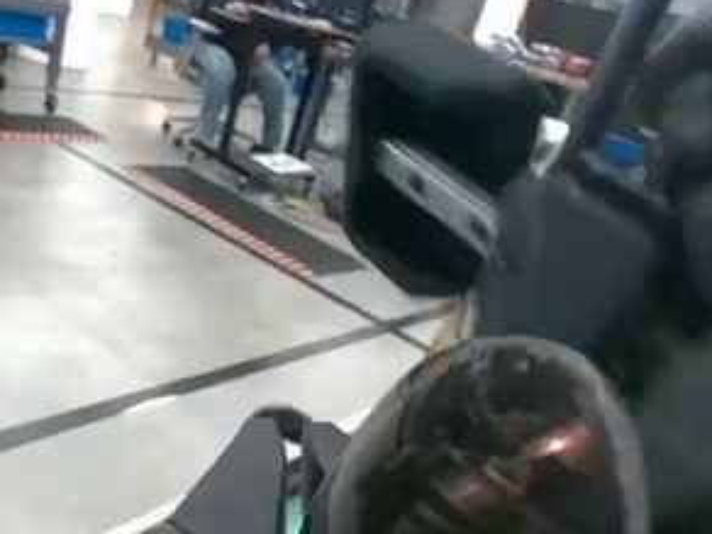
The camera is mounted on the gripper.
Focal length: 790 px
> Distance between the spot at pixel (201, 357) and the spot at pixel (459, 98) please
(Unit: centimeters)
260.0
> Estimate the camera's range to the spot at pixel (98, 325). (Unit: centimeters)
266.0
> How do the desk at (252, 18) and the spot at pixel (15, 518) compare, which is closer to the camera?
spot at pixel (15, 518)
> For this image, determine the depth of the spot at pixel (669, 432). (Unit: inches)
4.9
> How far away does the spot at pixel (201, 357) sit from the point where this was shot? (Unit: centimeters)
268.7
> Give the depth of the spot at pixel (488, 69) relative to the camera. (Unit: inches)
7.0
